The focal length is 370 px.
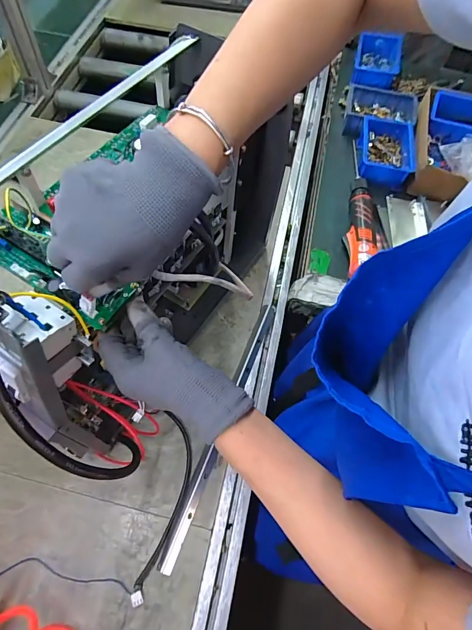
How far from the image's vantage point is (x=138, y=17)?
1102mm

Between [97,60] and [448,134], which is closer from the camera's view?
[448,134]

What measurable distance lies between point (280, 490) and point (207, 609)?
0.917 ft

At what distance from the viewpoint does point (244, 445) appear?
11.45 inches

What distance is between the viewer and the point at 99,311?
1.119ft

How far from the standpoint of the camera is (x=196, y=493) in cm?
49.0

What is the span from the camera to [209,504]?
489mm

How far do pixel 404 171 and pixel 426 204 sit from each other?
7.4cm

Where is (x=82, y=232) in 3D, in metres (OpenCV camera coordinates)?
(-0.105, -0.055, 0.249)

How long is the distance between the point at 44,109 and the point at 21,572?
3.189 ft

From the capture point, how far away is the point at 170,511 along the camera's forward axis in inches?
18.91

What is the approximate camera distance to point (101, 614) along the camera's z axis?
0.420 meters

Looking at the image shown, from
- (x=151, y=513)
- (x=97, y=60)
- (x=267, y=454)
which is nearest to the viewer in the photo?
(x=267, y=454)

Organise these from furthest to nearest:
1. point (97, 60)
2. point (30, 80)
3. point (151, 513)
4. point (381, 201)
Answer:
point (97, 60)
point (30, 80)
point (381, 201)
point (151, 513)

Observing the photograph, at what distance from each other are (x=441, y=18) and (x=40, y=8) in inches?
66.55

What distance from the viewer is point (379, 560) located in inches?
10.34

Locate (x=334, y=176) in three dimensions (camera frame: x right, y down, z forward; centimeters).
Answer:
(19.5, -27.7, 78.0)

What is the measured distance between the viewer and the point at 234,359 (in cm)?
59.2

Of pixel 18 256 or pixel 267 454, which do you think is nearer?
pixel 267 454

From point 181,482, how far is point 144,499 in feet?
0.175

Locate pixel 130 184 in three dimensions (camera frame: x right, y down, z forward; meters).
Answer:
(-0.073, -0.088, 0.253)

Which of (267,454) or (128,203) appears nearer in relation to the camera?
(128,203)

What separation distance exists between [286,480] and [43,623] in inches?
14.59
